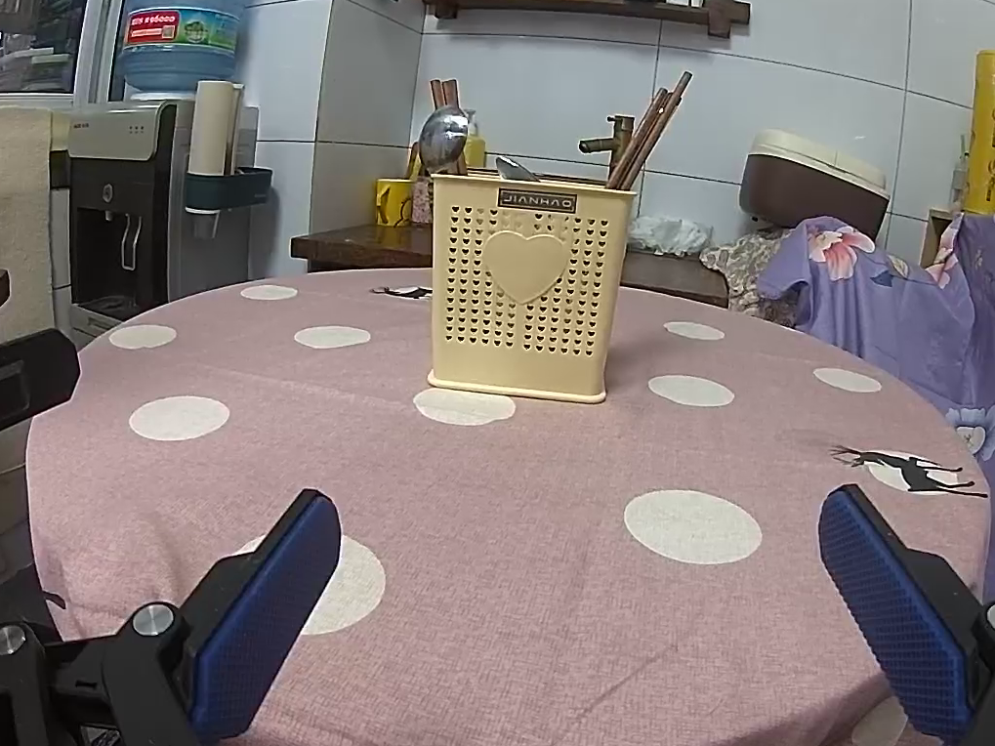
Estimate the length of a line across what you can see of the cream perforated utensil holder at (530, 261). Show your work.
Real size: about 13.0 cm
Opposite edges: (434, 278), (616, 296)
Size in the image = sqrt((616 - 434)^2 + (296 - 278)^2) = 183 px
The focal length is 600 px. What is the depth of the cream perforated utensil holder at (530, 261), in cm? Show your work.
Distance from the camera = focal length * real size / size in the image = 600 * 13.0 / 183 = 42.6 cm
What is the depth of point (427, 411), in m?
0.39
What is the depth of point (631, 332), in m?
0.65
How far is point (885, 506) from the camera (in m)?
0.32
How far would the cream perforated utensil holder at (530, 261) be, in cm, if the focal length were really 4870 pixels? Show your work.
Distance from the camera = focal length * real size / size in the image = 4870 * 13.0 / 183 = 346.0 cm
